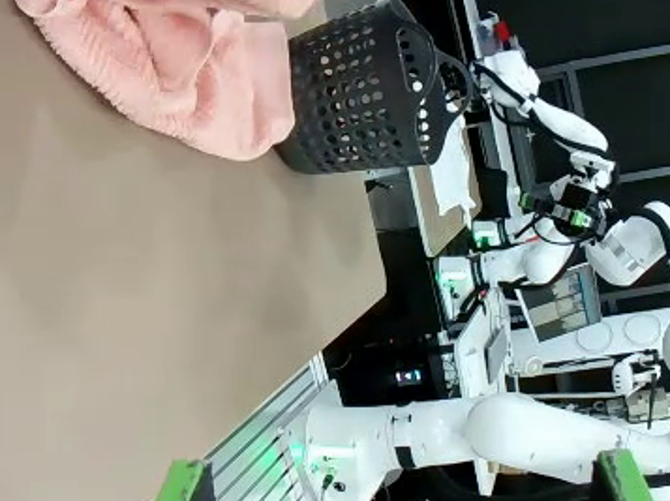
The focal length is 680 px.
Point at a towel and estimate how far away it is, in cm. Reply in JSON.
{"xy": [186, 64], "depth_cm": 61.7}
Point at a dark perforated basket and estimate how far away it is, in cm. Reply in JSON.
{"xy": [368, 89], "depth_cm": 80.1}
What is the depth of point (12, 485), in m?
0.401
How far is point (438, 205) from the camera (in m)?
2.240
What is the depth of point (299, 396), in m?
1.156
